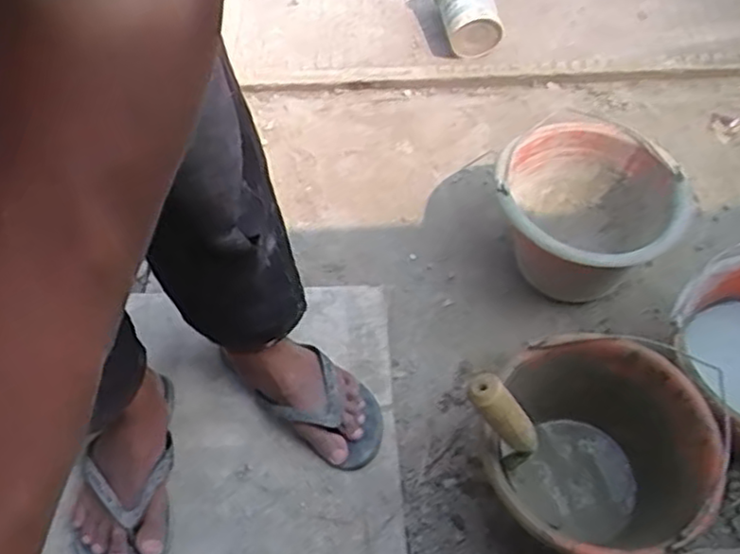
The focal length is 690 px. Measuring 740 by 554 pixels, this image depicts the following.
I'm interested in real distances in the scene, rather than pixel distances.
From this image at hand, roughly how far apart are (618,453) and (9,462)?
2.650 feet

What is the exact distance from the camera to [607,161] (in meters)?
1.018

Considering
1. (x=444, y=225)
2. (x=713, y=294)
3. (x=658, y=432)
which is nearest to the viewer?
(x=658, y=432)

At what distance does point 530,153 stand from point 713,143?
1.619ft

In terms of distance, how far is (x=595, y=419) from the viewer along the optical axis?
83.8cm

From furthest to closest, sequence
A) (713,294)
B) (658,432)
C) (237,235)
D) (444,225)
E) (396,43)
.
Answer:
(396,43)
(444,225)
(713,294)
(658,432)
(237,235)

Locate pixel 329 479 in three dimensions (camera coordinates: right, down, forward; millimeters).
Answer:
(-49, 246, 838)

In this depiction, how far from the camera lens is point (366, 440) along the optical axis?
856 millimetres

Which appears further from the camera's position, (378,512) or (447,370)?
(447,370)

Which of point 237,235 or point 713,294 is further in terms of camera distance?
point 713,294

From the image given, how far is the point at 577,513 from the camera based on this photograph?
0.813 metres

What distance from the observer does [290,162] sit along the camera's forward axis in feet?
3.755

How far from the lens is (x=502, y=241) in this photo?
1.066m

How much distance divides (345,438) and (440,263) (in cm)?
32.4

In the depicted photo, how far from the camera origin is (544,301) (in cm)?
100.8

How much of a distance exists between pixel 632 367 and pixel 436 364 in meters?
0.262

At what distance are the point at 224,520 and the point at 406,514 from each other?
211 millimetres

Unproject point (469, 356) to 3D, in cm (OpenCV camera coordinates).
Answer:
(13.8, 11.0, 95.6)

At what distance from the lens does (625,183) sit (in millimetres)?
1014

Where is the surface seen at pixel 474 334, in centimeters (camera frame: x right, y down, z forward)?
(14.8, 8.1, 98.1)

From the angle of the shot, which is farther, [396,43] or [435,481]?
[396,43]

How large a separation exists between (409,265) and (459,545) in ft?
1.374

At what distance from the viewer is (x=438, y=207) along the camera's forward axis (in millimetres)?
1104
